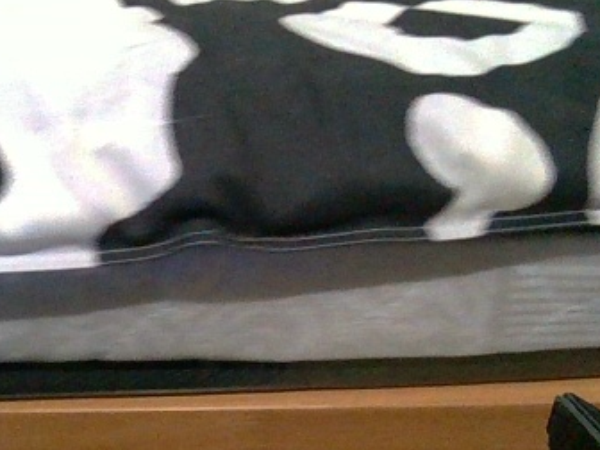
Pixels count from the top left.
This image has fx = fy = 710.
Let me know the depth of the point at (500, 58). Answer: Roughly 26.9 centimeters from the viewpoint.
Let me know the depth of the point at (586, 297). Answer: Roughly 26.1 centimeters from the viewpoint.
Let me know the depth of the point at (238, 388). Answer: Roughly 24.5 centimeters from the viewpoint.
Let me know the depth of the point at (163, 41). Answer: Roughly 25.6 centimeters from the viewpoint.
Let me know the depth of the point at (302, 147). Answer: Roughly 23.0 centimeters from the viewpoint.
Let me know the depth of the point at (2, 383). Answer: Roughly 22.3 centimeters from the viewpoint.
